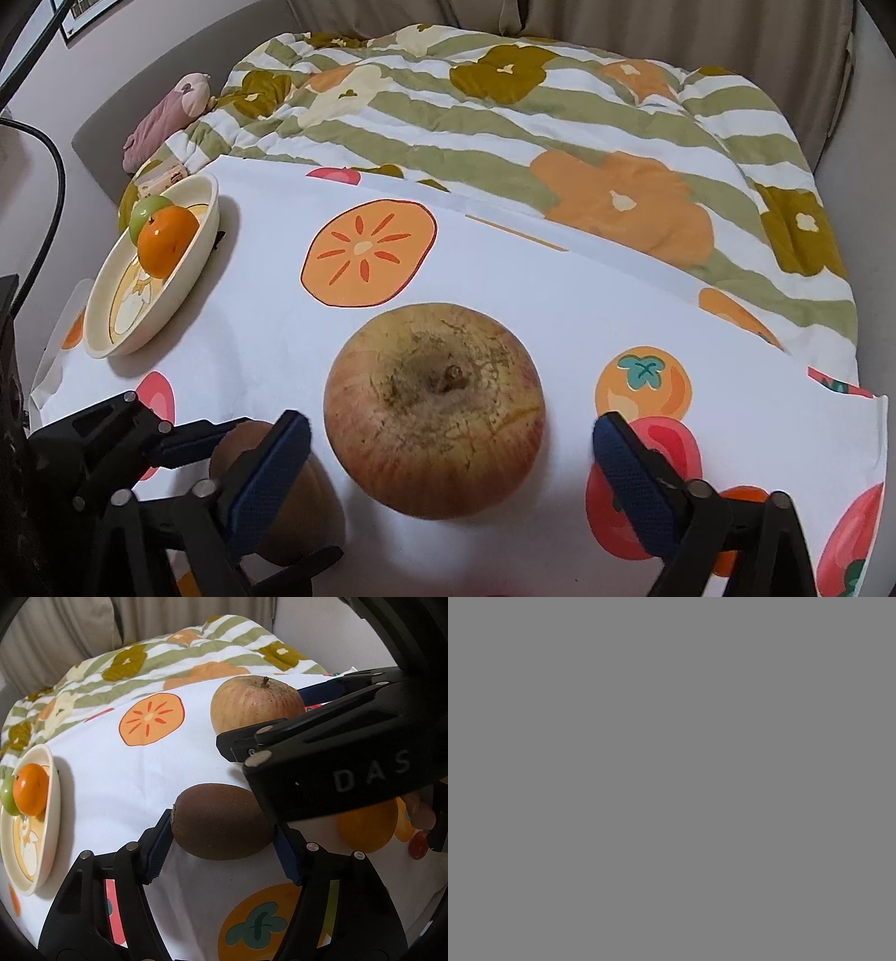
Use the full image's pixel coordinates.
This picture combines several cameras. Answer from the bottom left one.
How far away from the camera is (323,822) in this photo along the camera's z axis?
0.117m

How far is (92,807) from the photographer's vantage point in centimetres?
12.6

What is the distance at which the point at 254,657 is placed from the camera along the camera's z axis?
1.738ft

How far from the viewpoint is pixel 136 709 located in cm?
18.8

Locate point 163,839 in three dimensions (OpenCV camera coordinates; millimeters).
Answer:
(-33, 39, 85)

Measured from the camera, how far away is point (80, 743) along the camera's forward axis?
166 mm

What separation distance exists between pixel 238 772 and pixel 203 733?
0.176 ft

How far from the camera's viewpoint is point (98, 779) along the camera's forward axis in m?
0.140

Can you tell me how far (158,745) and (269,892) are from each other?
0.515 feet

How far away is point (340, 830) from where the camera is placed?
10.0cm

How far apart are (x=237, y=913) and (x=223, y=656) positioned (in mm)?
682

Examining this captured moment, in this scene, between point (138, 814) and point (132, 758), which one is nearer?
point (138, 814)

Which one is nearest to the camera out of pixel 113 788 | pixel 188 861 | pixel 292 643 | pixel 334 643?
pixel 188 861

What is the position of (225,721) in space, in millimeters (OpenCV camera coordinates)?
(2, -30, 109)

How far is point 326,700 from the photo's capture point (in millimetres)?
124

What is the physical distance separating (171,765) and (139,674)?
621mm

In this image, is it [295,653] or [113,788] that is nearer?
[113,788]
